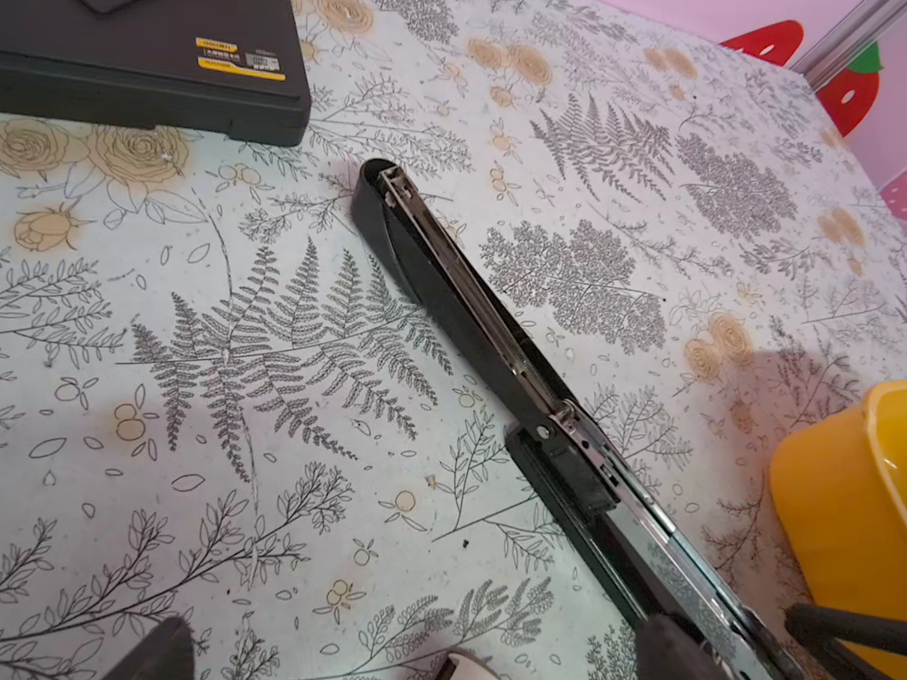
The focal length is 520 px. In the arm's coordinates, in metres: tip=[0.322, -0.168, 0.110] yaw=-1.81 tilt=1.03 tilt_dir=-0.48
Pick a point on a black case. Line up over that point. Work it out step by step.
Black case: pixel (21, 25)
Going straight down, the gripper lands at: (302, 658)
Gap right in the image ≈ -0.140 m
Gap up in the image ≈ 0.208 m
Image right, in the arm's axes = (cos(yaw), sin(yaw)) = (cos(-1.81), sin(-1.81)) = (-0.237, -0.972)
Image up, in the arm's axes = (-sin(yaw), cos(yaw)) = (0.972, -0.237)
Move = gap right × image right + gap up × image up = -0.140 × (-0.237, -0.972) + 0.208 × (0.972, -0.237) = (0.235, 0.087) m
Target = tip + move = (0.322, -0.168) + (0.235, 0.087) = (0.557, -0.081) m
Length of the move = √(0.235² + 0.087²) = 0.251 m
Already lined up (within 0.02 m)? 0.251 ≥ 0.02, so no
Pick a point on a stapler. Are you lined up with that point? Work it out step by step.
Stapler: pixel (469, 297)
Going straight down, the gripper lands at: (302, 658)
Gap right in the image ≈ 0.057 m
Gap up in the image ≈ 0.134 m
Image right, in the arm's axes = (cos(yaw), sin(yaw)) = (cos(-1.81), sin(-1.81)) = (-0.237, -0.972)
Image up, in the arm's axes = (-sin(yaw), cos(yaw)) = (0.972, -0.237)
Move = gap right × image right + gap up × image up = 0.057 × (-0.237, -0.972) + 0.134 × (0.972, -0.237) = (0.117, -0.087) m
Target = tip + move = (0.322, -0.168) + (0.117, -0.087) = (0.439, -0.255) m
Length of the move = √(0.117² + (-0.087)²) = 0.146 m
Lined up (within 0.02 m)? 0.146 ≥ 0.02, so no
